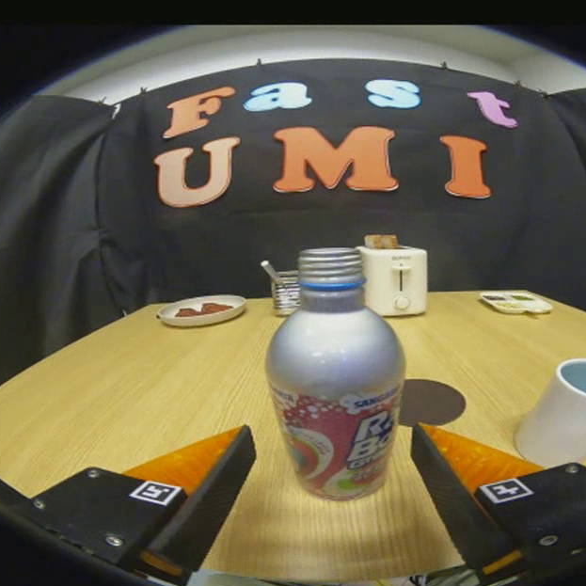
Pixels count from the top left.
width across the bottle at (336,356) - 6.3 cm
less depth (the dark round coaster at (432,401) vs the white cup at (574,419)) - the white cup
